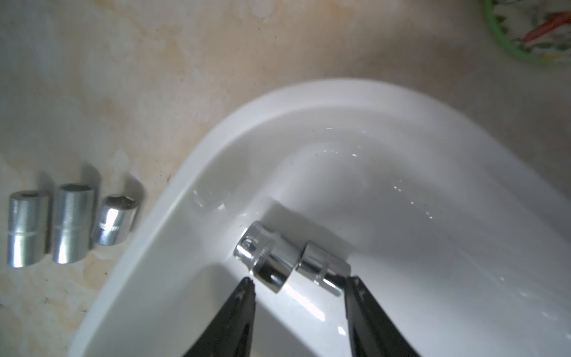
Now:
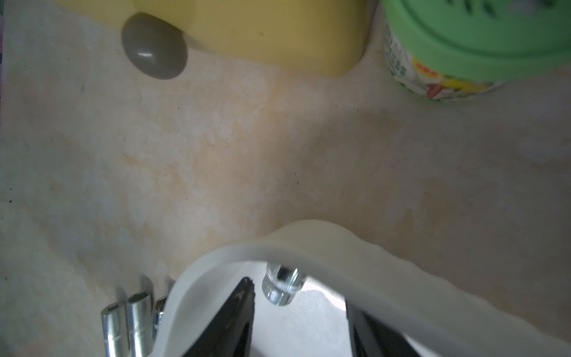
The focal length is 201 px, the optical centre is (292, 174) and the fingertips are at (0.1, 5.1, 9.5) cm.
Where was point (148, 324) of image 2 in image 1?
[85, 224]
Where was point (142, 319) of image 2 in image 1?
[79, 215]
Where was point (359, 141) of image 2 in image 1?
[423, 73]
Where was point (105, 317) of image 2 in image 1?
[16, 203]
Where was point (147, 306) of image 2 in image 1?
[89, 202]
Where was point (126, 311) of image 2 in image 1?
[52, 202]
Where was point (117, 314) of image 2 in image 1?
[35, 204]
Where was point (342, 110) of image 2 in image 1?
[417, 32]
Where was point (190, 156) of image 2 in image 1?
[202, 24]
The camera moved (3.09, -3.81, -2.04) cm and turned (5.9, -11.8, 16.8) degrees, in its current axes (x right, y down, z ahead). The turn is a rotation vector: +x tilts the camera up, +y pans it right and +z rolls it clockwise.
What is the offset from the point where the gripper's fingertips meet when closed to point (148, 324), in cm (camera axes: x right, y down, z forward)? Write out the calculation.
In image 1: (85, 224)
Lens distortion: small, but non-square pixels can throw off triangulation
Depth ≈ 15.8 cm
Right of the camera ≈ -11.4 cm
Down from the camera ≈ 11.1 cm
From the fingertips = (right, down, depth) − fingertips = (-11.4, 11.1, 15.8) − (0.1, 5.1, 9.5) = (-11.5, 6.0, 6.3) cm
Between the fingers? no
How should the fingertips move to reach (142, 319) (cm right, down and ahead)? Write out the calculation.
In image 1: (79, 215)
Lens distortion: small, but non-square pixels can throw off triangulation
Depth ≈ 15.8 cm
Right of the camera ≈ -11.9 cm
Down from the camera ≈ 10.6 cm
From the fingertips = (right, down, depth) − fingertips = (-11.9, 10.6, 15.8) − (0.1, 5.1, 9.5) = (-12.0, 5.5, 6.3) cm
Between the fingers? no
